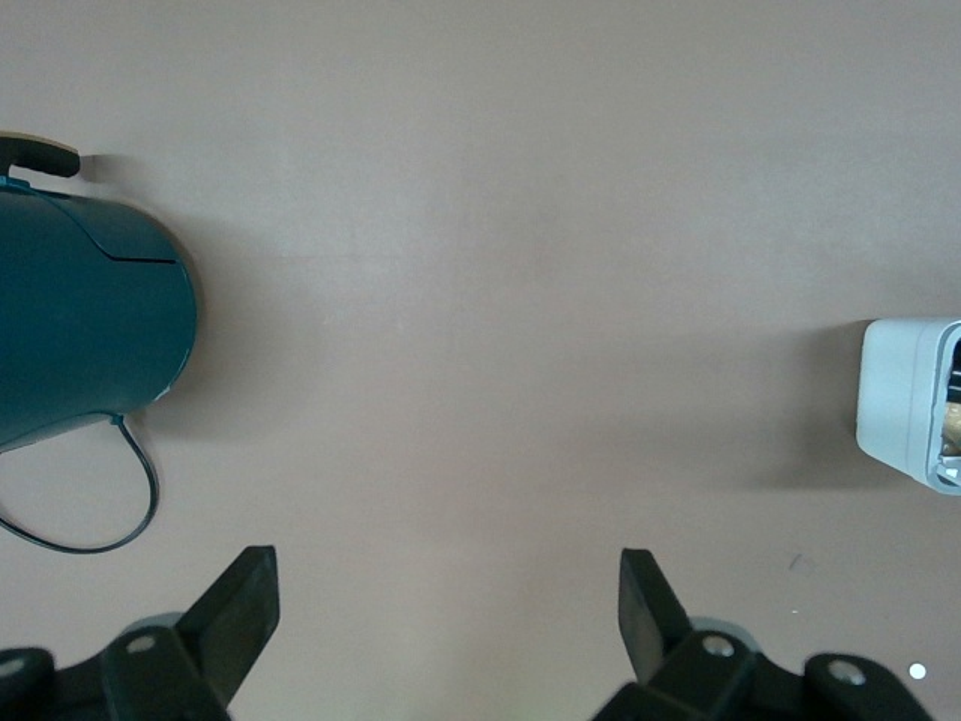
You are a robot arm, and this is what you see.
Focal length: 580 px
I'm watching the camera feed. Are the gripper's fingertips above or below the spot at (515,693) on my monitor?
Above
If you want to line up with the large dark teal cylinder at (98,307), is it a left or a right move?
Left
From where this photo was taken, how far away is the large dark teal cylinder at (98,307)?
469 mm
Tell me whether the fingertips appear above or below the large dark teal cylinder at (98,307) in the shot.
Below
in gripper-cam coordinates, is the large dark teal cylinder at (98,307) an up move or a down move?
Up
